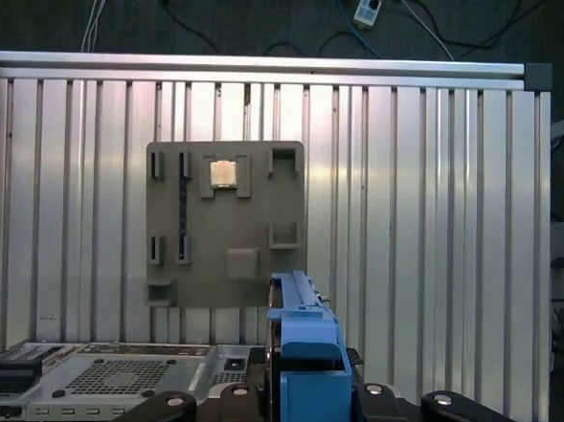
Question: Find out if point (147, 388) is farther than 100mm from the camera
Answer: Yep.

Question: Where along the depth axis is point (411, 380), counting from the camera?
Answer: 504mm, roughly.

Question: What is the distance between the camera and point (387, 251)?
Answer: Approximately 512mm.

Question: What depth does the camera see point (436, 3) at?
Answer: Depth: 1412mm.

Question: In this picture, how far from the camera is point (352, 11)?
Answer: That's 1395mm.

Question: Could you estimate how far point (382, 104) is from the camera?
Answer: Estimated at 521mm.

